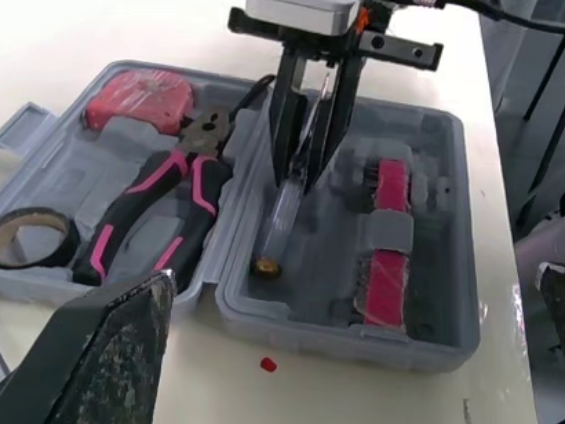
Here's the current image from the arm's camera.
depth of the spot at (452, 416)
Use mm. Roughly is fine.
232 millimetres.
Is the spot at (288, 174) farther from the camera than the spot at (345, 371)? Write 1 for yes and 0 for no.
1
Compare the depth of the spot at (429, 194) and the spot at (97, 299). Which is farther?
The spot at (429, 194).
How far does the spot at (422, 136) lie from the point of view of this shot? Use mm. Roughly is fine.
351 millimetres.
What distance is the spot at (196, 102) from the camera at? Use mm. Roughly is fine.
355 millimetres.
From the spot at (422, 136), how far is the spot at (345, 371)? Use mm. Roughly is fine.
173 millimetres.
